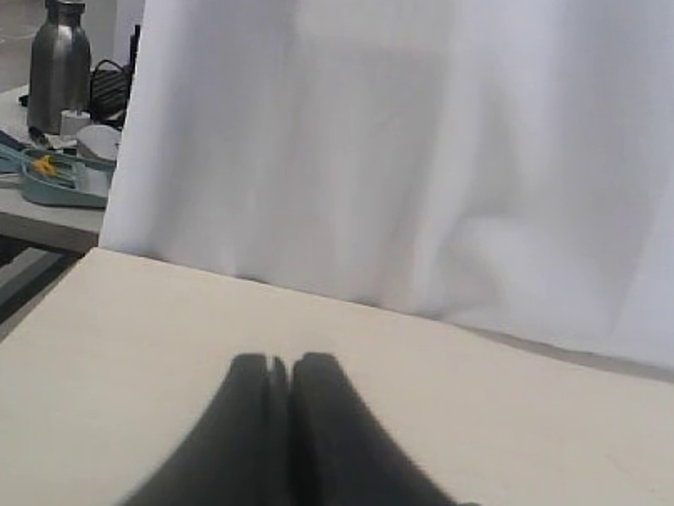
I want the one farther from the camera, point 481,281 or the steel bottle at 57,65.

The steel bottle at 57,65.

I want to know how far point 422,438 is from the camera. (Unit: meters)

0.553 meters.

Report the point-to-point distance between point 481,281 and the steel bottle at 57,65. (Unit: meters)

0.723 meters.

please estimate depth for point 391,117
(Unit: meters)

0.686 meters.

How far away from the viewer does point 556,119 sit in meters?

0.654 meters.

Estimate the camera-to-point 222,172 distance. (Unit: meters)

0.730 meters.

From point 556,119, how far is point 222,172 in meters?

0.287 meters.

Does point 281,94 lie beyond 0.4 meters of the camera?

Yep.

